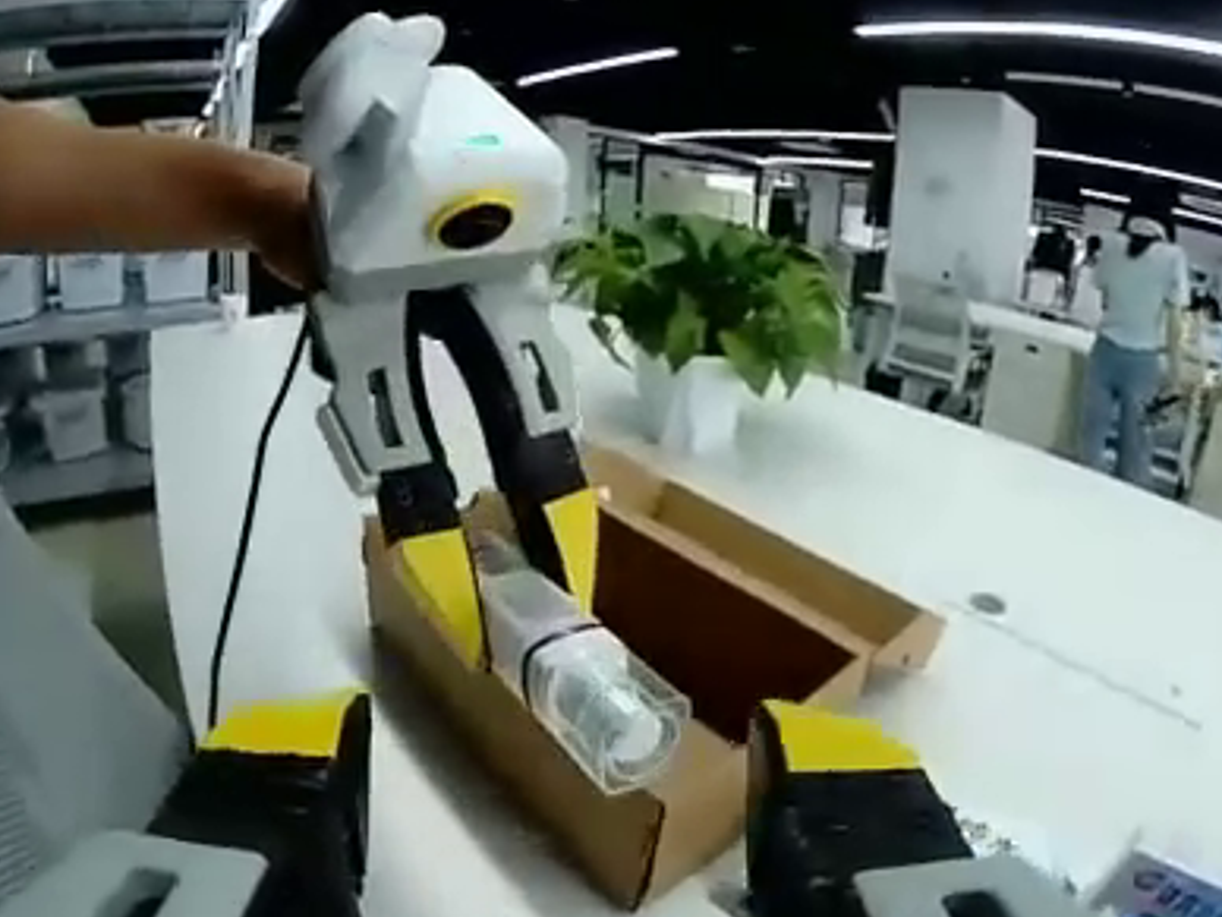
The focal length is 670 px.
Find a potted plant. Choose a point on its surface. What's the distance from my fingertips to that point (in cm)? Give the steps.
Where the fingertips would meet: pixel (617, 667), depth ≈ 12.8 cm
Potted plant: pixel (729, 310), depth ≈ 76.3 cm
Forward = object depth - fingertip depth = 76.3 - 12.8 = 63.5 cm
Right of the fingertips ≈ 18.5 cm
Down from the fingertips ≈ -15.6 cm
Total distance = √(forward² + right² + down²) = √(63.5² + 18.5² + (-15.6)²) = 68.0 cm
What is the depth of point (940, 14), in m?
3.286
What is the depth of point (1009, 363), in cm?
269.8
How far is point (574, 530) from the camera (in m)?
0.222
